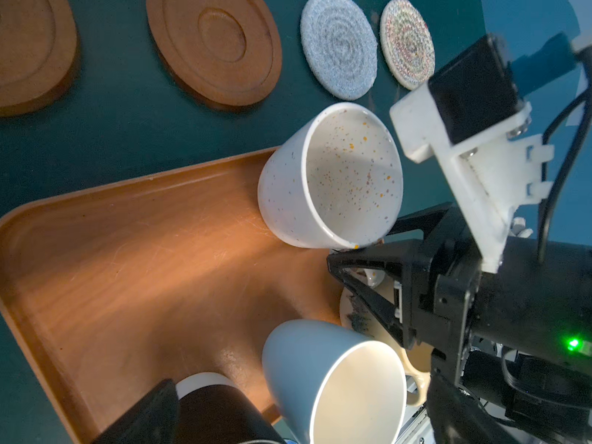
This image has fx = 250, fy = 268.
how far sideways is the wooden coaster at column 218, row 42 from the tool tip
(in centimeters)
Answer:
left: 6.5 centimeters
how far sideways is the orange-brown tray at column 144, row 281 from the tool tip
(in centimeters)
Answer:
left: 11.3 centimeters
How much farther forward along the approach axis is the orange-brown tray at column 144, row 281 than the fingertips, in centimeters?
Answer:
9.2 centimeters
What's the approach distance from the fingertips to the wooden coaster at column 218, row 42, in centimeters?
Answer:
19.0 centimeters
